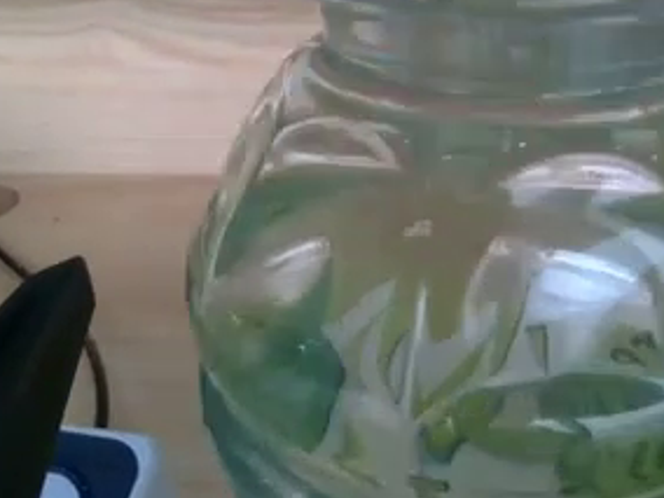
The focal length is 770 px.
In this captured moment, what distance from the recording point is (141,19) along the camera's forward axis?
1.365ft

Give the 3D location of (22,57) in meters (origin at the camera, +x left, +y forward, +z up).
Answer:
(0.173, 0.435, 0.106)

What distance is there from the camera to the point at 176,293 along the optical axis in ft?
1.19

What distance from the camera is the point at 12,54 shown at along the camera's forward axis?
0.43 metres

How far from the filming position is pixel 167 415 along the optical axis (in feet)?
0.99

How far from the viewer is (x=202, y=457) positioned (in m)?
0.28

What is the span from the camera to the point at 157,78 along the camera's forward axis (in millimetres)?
434

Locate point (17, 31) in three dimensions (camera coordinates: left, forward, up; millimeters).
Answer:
(172, 427, 118)

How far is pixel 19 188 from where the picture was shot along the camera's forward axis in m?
0.46

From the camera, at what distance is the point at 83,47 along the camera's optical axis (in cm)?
42.8

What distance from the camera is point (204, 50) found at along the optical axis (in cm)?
42.2

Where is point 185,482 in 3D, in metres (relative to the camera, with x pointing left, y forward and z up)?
(0.053, 0.272, -0.085)
